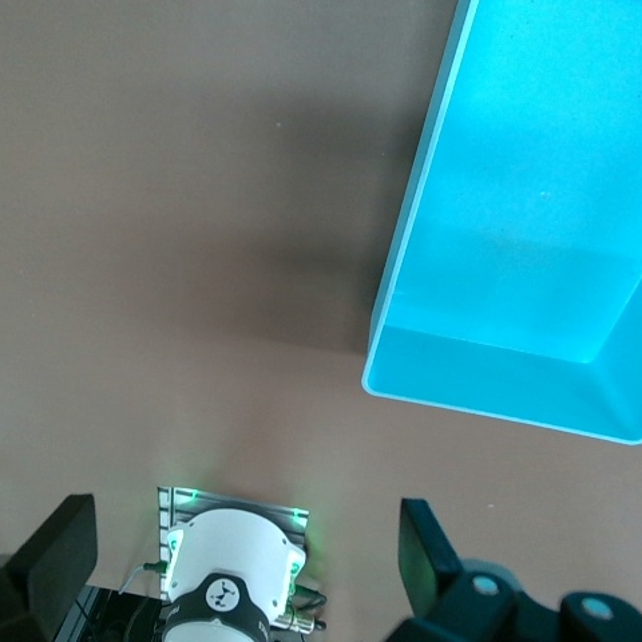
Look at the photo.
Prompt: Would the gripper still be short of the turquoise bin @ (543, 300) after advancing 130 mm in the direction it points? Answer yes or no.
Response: yes

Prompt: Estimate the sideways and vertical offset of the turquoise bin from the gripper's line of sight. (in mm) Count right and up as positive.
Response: (249, 44)

